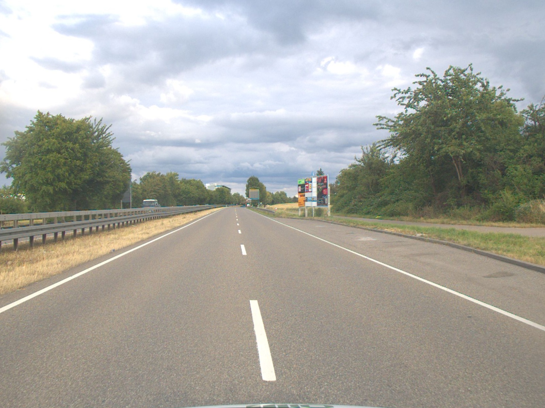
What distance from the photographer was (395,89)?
37528 millimetres

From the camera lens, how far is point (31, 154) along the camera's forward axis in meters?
57.9

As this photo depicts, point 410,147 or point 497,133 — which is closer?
point 497,133

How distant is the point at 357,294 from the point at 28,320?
16.6ft

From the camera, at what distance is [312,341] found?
609 centimetres

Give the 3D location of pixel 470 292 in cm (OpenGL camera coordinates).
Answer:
(338, -144, -944)

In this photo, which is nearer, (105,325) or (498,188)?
(105,325)

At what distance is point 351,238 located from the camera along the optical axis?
2406 centimetres

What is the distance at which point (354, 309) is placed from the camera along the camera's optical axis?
8.01 metres

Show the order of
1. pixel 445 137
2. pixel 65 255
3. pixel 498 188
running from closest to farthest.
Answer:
pixel 65 255 → pixel 498 188 → pixel 445 137

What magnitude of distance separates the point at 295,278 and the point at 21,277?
211 inches

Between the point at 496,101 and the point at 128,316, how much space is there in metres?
33.7

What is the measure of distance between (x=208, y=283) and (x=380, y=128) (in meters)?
30.7

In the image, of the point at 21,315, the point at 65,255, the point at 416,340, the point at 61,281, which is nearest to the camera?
the point at 416,340

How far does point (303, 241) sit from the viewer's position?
22379 millimetres

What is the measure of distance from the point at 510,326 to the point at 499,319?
18.6 inches

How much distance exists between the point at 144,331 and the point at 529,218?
24.1 meters

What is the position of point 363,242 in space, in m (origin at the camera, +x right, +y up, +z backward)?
(3.57, -1.45, -21.76)

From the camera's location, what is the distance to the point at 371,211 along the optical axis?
5431cm

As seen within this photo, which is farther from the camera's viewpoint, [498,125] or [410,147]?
[410,147]

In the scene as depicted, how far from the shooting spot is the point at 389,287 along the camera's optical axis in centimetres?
1011

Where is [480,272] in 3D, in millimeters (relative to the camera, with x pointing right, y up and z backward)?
(4588, -1432, -12227)

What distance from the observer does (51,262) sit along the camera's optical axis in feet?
43.6
